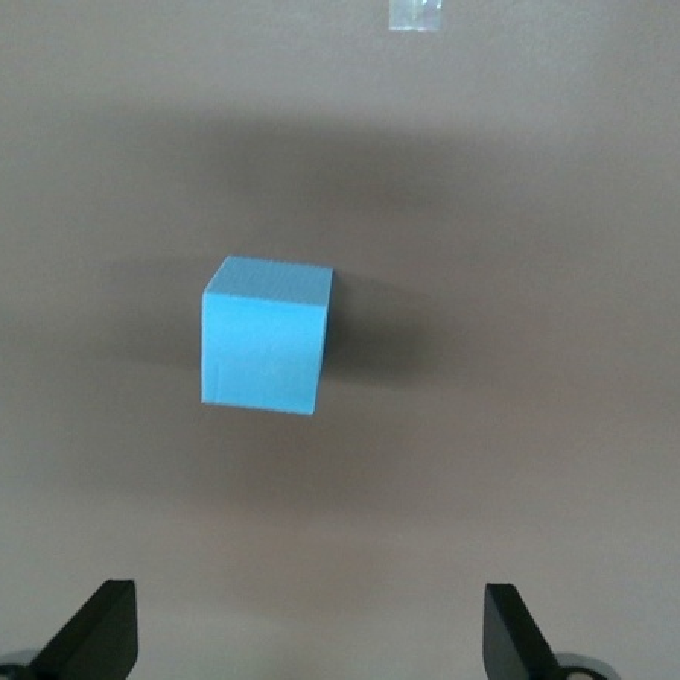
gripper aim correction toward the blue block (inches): 1.1 to the left, then 3.2 up
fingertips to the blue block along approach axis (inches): 4.2
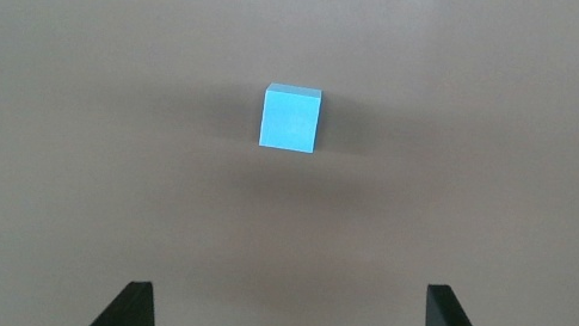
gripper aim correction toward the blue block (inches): 0.9 to the left, then 1.7 up
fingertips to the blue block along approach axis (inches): 13.5
